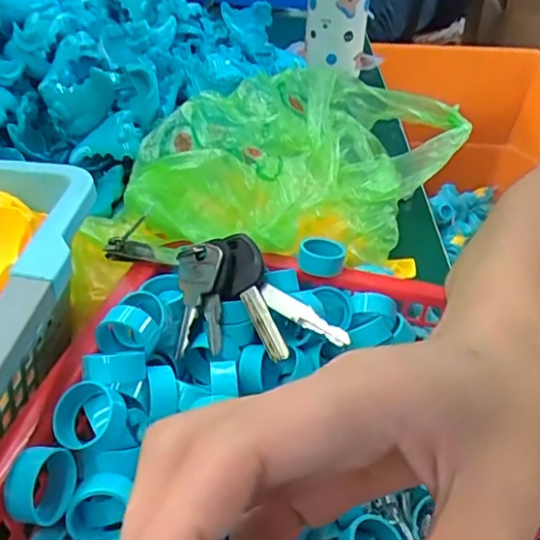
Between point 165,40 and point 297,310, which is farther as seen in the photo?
point 165,40

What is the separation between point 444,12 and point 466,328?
58.94 inches

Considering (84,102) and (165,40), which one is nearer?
(84,102)

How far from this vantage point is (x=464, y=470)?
14.1cm

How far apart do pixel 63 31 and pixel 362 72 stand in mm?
376

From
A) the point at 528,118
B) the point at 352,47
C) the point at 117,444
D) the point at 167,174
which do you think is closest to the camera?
the point at 117,444

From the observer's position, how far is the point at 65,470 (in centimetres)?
20.9

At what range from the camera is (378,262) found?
39.3cm

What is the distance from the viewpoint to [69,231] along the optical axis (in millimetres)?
245

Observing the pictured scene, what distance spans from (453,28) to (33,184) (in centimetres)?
152.0

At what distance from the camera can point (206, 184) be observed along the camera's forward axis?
311mm

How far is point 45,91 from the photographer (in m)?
0.443

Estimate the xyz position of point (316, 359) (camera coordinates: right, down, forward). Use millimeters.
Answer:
(22, 43, 274)

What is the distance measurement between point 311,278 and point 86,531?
0.520ft

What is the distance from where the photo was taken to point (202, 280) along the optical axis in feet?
0.867

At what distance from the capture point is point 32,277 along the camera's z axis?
21.8 centimetres

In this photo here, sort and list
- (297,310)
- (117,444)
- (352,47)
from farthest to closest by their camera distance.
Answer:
(352,47), (297,310), (117,444)

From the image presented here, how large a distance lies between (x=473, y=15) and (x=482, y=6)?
0.237ft

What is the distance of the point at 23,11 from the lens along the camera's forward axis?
1.664 ft

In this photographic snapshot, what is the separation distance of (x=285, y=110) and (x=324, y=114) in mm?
29

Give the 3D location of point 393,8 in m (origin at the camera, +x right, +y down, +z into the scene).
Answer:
(0.294, -0.625, 1.371)

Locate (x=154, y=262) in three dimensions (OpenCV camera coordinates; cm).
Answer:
(-5.9, -0.4, 29.1)
